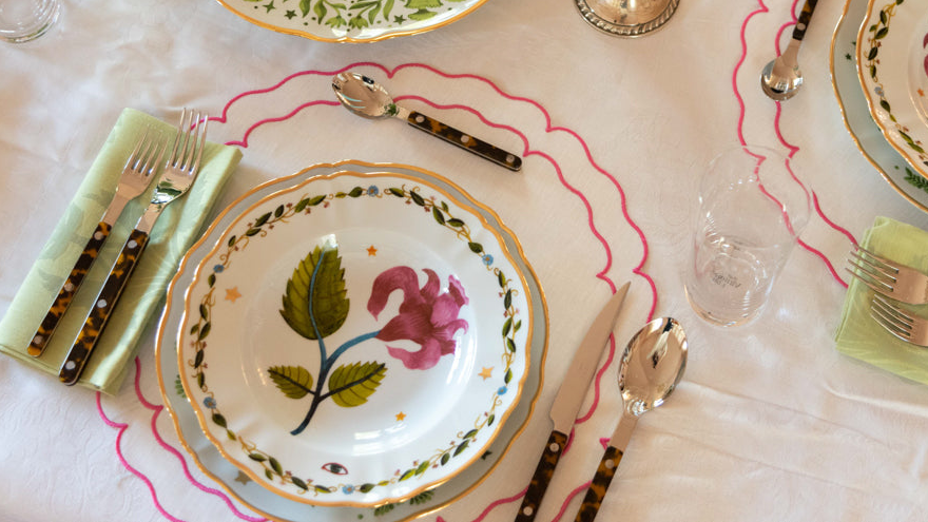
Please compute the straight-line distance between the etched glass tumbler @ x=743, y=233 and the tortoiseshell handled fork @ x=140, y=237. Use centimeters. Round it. 39 cm.
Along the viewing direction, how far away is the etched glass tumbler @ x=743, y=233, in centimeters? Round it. 94 cm.
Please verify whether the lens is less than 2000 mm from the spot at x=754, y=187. Yes.
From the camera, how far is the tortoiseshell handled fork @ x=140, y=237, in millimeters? 920 mm.
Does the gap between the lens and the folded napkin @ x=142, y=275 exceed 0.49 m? Yes.
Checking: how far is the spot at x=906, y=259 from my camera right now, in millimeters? 923 mm.
